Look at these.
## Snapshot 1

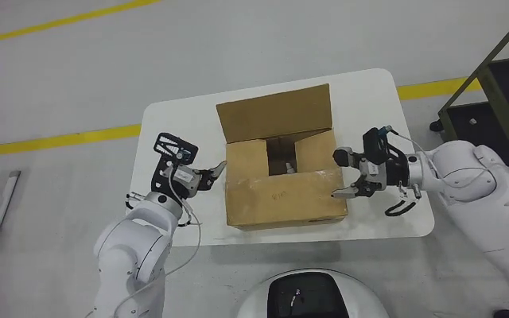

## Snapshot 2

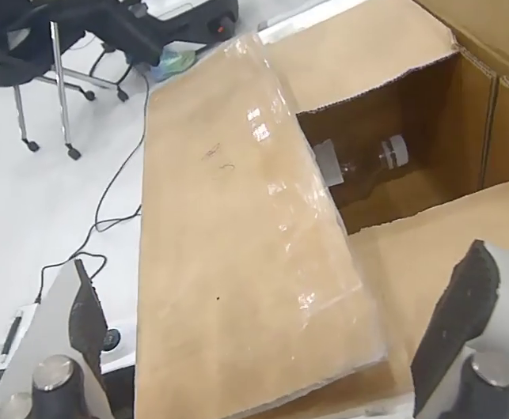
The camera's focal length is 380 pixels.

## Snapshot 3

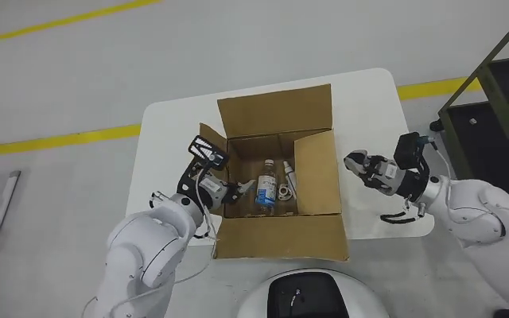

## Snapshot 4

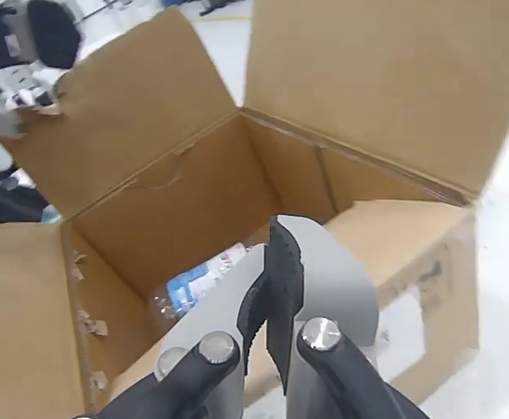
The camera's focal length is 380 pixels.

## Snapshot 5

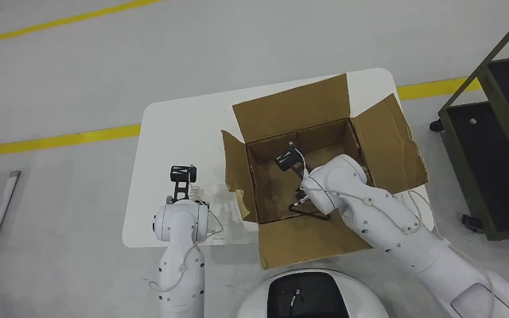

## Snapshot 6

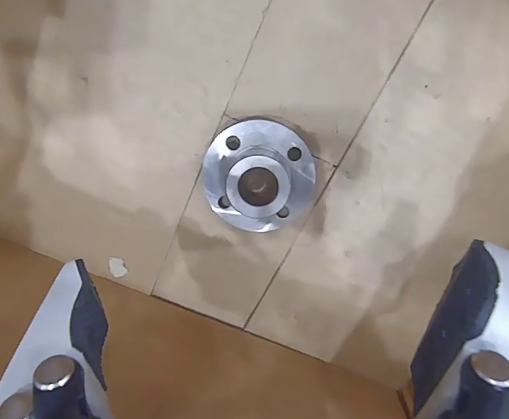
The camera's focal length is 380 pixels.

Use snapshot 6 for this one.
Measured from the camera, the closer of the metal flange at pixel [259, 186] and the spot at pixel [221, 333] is the metal flange at pixel [259, 186].
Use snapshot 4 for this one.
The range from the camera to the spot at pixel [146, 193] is 43.0 centimetres.
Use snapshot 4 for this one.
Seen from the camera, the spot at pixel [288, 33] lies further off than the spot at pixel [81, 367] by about 10.3 centimetres.
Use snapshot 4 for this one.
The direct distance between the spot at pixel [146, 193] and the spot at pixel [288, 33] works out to 22.1 centimetres.
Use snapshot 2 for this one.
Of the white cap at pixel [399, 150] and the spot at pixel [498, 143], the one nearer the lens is the spot at pixel [498, 143].
